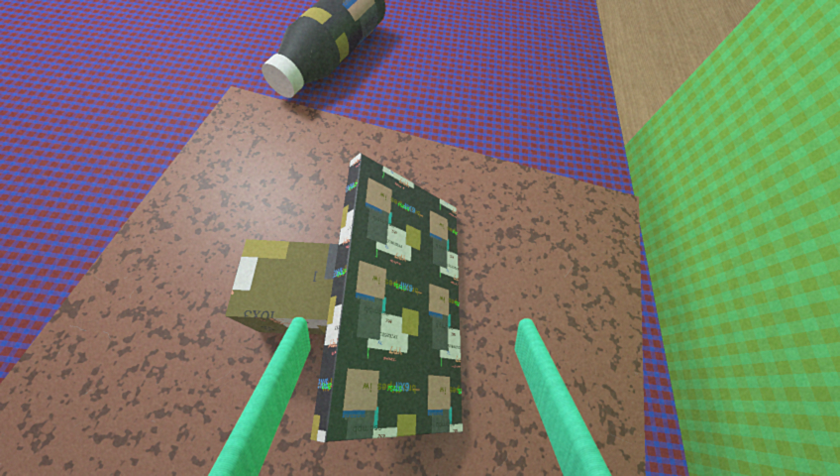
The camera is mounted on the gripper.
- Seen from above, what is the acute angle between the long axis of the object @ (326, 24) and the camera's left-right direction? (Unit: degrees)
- ~63°
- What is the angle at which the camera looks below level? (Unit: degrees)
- ~64°
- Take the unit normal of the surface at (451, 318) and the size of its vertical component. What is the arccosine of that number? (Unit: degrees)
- ~40°
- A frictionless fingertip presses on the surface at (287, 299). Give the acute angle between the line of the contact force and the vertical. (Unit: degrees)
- ~0°
